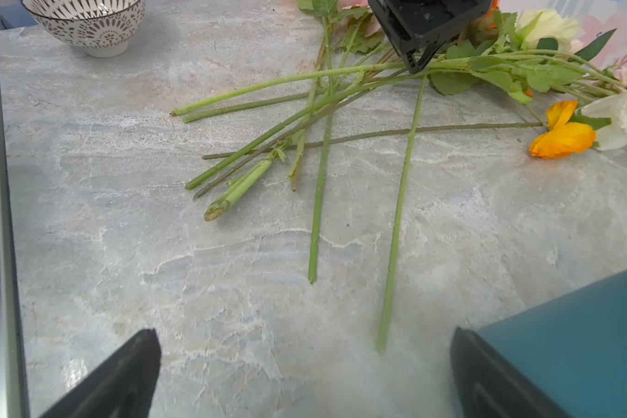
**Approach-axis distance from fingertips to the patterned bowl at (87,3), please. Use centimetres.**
The patterned bowl at (87,3) is 35.3 centimetres ahead.

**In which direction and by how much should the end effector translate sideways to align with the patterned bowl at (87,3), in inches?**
That's 9.9 inches left.

